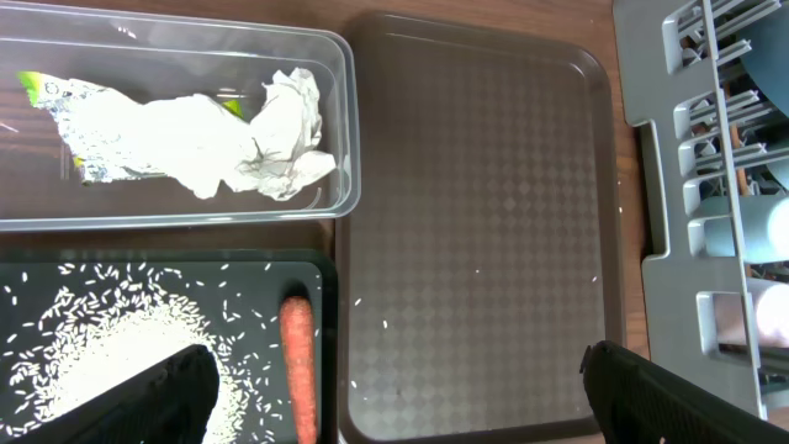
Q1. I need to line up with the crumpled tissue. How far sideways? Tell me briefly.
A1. Approximately 0.130 m left.

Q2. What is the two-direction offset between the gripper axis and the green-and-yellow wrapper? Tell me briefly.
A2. About 0.233 m left and 0.034 m up.

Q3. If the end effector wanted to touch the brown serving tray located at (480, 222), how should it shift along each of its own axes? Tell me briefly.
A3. Shift 0.084 m right, 0.105 m down and 0.291 m forward.

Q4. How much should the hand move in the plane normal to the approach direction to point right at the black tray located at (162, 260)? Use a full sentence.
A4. It's 0.189 m left and 0.097 m down in the gripper's frame.

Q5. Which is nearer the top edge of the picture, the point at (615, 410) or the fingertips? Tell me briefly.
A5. The fingertips are closer to the top edge than the point at (615, 410).

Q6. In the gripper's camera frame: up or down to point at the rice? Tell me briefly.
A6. I'd say down.

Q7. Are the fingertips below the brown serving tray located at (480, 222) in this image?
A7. Yes.

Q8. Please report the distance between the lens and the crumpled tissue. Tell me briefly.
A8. 0.320 m from the camera.

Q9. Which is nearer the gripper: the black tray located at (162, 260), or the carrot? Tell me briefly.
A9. Pretty sure it's the carrot.

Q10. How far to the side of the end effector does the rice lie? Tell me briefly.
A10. Approximately 0.226 m left.

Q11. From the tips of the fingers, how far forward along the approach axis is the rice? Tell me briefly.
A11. Around 0.153 m to go.

